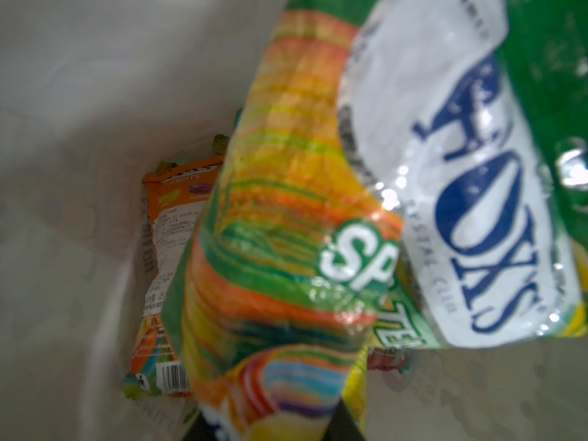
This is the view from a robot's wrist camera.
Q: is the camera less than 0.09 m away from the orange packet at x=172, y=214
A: no
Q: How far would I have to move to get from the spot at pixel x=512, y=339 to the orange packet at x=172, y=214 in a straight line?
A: Straight line: 0.163 m.
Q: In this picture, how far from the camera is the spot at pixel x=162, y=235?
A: 0.148 m from the camera.
